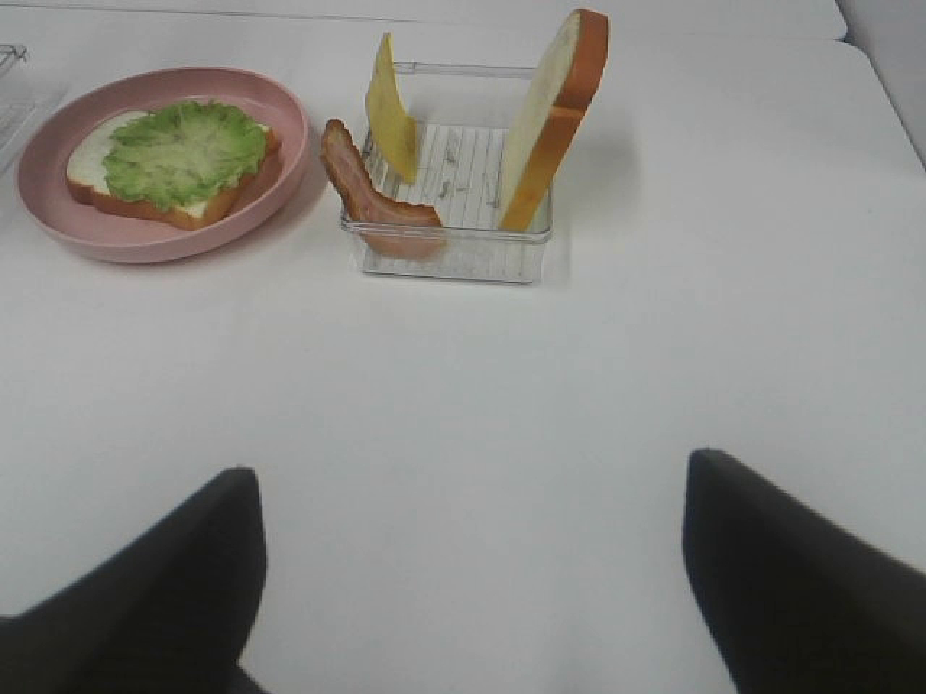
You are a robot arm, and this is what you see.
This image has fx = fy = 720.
Determine whether the bacon strip at (368, 206) lies to the left or right of the gripper fingers in image coordinates.
left

Moving the bread at (567, 75) horizontally to reach the bacon strip at (368, 206): right or left?
left

Considering only the image's vertical axis, to reach the bread at (567, 75), which way does the bacon strip at (368, 206) need to move?
up

Does a forward translation of 0.7 m leave the gripper's fingertips short of the point level with the bacon strip at (368, 206)?
no

